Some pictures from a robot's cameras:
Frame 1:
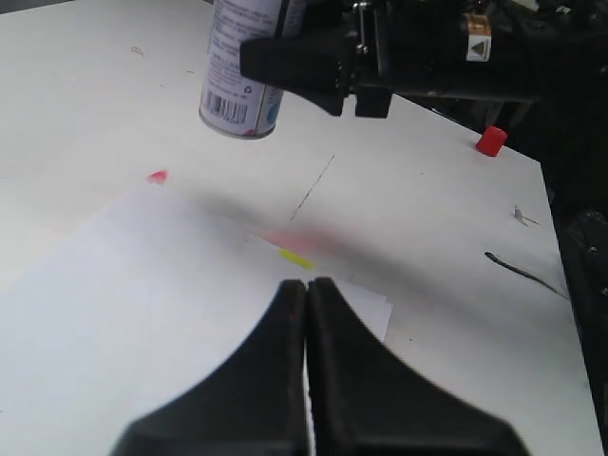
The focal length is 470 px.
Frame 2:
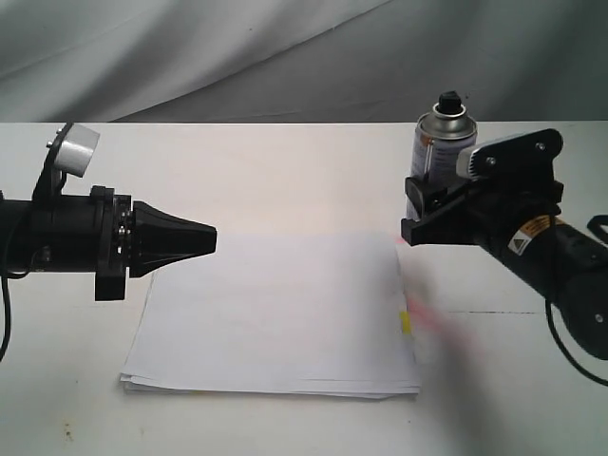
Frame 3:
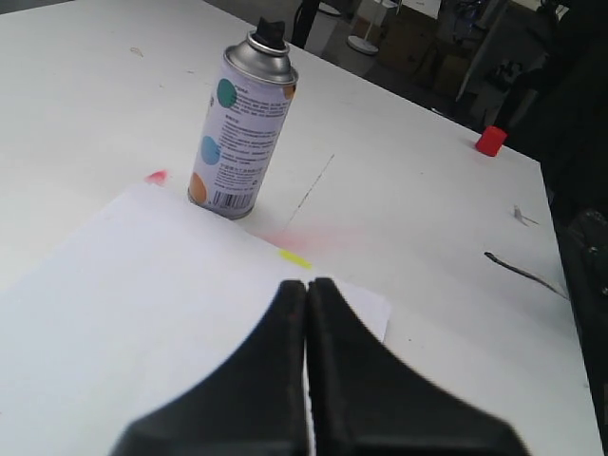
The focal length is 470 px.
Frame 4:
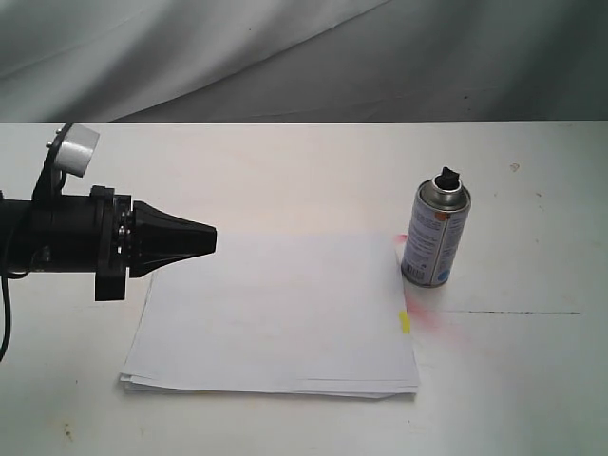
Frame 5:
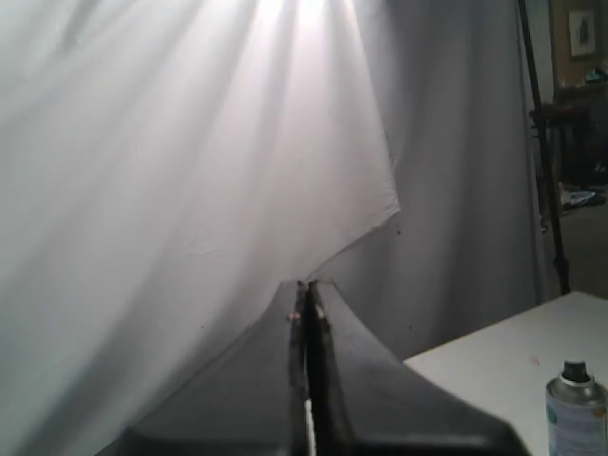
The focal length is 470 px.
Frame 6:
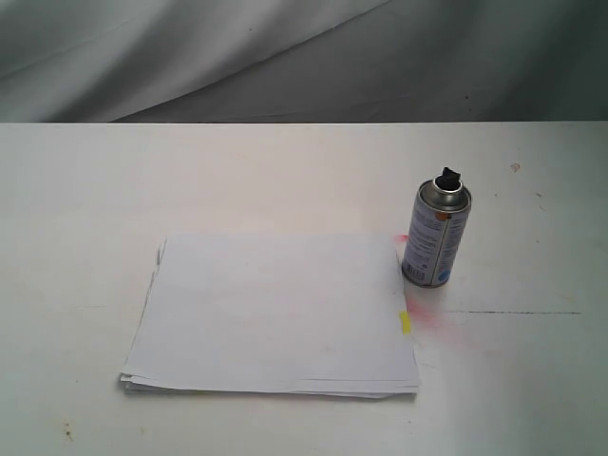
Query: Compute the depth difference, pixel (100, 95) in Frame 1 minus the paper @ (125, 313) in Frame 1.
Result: 19.5 cm
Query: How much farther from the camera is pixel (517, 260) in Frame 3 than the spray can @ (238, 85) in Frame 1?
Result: 24.0 cm
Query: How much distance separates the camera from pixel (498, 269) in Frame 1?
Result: 49.0 cm
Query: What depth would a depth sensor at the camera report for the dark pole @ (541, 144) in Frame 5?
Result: 135.8 cm
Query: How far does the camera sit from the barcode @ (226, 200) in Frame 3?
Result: 38.9 cm
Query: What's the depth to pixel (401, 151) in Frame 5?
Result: 112.4 cm
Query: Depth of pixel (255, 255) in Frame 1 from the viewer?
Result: 36.9 cm
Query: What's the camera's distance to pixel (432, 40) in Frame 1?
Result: 25.7 cm
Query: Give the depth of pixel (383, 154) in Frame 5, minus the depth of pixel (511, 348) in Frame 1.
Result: 68.7 cm
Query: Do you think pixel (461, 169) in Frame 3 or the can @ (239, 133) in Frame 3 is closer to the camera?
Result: the can @ (239, 133) in Frame 3
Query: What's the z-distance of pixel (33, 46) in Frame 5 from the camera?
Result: 74.7 cm
